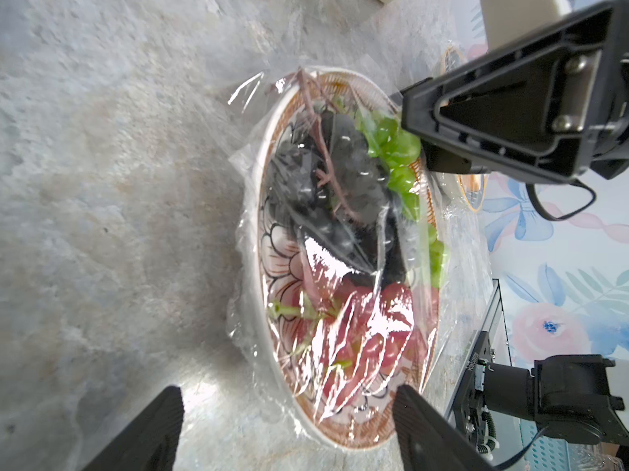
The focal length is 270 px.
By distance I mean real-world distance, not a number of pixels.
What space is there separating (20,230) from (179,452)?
96mm

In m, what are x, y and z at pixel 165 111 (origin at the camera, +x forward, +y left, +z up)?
(0.113, 0.065, 0.050)

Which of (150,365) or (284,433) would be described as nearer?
(150,365)

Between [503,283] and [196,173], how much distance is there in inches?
29.86

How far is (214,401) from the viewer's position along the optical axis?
0.386ft

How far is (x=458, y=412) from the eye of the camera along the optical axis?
0.358 m

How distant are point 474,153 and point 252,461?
0.174 m

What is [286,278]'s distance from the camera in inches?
4.28

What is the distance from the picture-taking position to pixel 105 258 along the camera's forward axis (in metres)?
0.091

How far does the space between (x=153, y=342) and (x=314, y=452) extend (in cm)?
12.2

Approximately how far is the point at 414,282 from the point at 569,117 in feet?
0.326

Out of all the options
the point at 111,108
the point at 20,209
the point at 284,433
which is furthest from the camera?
the point at 284,433

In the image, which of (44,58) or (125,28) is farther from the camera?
(125,28)

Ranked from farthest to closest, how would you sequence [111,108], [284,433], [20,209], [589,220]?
[589,220] > [284,433] > [111,108] > [20,209]

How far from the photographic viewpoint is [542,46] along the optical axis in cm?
12.2

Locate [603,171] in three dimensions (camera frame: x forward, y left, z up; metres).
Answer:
(0.203, -0.192, 0.040)

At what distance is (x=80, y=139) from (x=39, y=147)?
0.039ft

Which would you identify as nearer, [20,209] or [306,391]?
[20,209]

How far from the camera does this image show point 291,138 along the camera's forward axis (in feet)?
0.396

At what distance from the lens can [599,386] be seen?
340 mm

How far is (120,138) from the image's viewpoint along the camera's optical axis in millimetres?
99

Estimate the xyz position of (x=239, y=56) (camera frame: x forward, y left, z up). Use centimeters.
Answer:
(14.6, 4.2, 9.1)

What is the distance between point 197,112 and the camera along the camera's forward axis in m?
0.124
